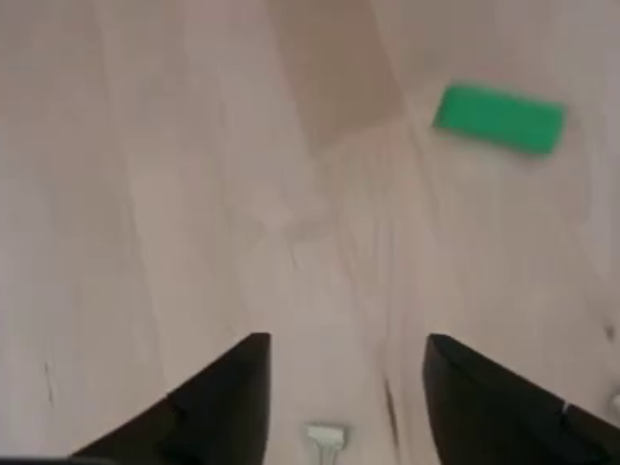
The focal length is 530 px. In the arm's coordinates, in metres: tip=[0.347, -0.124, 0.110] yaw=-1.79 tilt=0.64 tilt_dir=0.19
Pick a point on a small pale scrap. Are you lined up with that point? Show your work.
Small pale scrap: pixel (327, 449)
Spot straight below the gripper: (404, 379)
Offset right in the picture ~ -0.034 m
Offset up in the picture ~ -0.029 m
Picture right, in the arm's axes = (cos(yaw), sin(yaw)) = (cos(-1.79), sin(-1.79)) = (-0.217, -0.976)
Picture up, in the arm's axes = (-sin(yaw), cos(yaw)) = (0.976, -0.217)
Move = offset right * picture right + offset up * picture up = -0.034 * (-0.217, -0.976) + (-0.029) * (0.976, -0.217) = (-0.021, 0.039) m
Target = tip + move = (0.347, -0.124) + (-0.021, 0.039) = (0.326, -0.085) m
Distance to move = sqrt((-0.021)**2 + 0.039**2) = 0.044 m
Lined up (within 0.02 m)? 0.044 >= 0.02, so no
